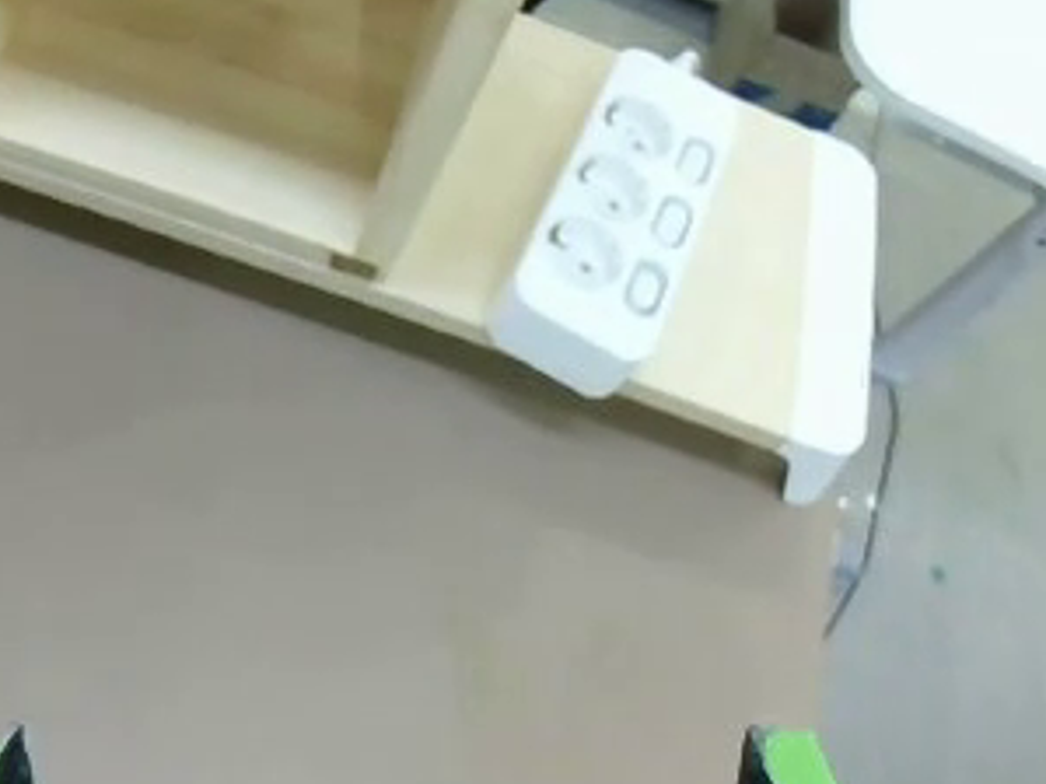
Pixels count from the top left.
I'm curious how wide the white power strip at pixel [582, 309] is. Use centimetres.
About 6.9 cm, judging by the image.

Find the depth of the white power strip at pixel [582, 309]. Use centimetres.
It's 53.1 cm away.

